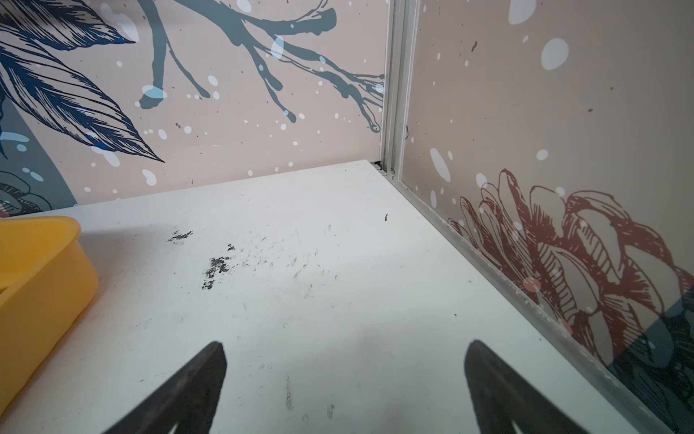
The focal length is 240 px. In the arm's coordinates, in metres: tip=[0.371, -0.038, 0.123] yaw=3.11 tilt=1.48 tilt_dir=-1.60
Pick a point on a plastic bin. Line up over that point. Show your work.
Plastic bin: at (63, 288)
Spot straight below the gripper: below the picture
Offset right in the picture ≈ -0.241 m
Offset up in the picture ≈ 0.088 m
Picture right, in the arm's axes = (cos(yaw), sin(yaw)) = (cos(3.11), sin(3.11)) = (-1.000, 0.032)
Picture up, in the arm's axes = (-sin(yaw), cos(yaw)) = (-0.032, -1.000)
Move = offset right * picture right + offset up * picture up = -0.241 * (-1.000, 0.032) + 0.088 * (-0.032, -1.000) = (0.238, -0.096) m
Goal = tip + move = (0.371, -0.038) + (0.238, -0.096) = (0.609, -0.134) m
Length of the move = sqrt(0.238^2 + (-0.096)^2) = 0.257 m
Lined up already (within 0.02 m)? 0.257 >= 0.02, so no
